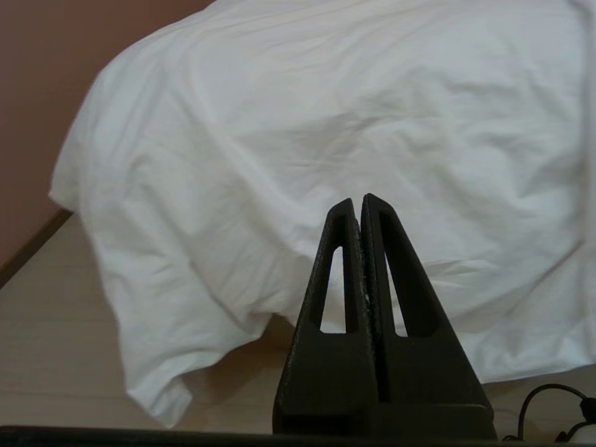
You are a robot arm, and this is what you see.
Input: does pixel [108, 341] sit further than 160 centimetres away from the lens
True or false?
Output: false
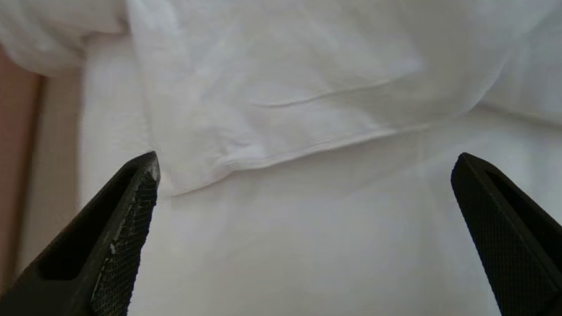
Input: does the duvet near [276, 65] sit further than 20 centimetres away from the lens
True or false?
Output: false
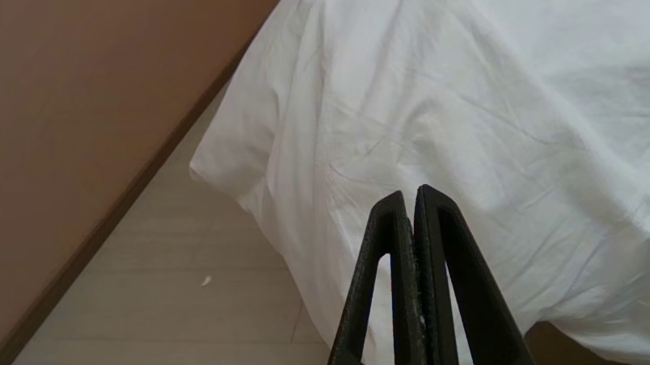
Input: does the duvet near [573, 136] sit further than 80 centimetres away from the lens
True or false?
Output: false
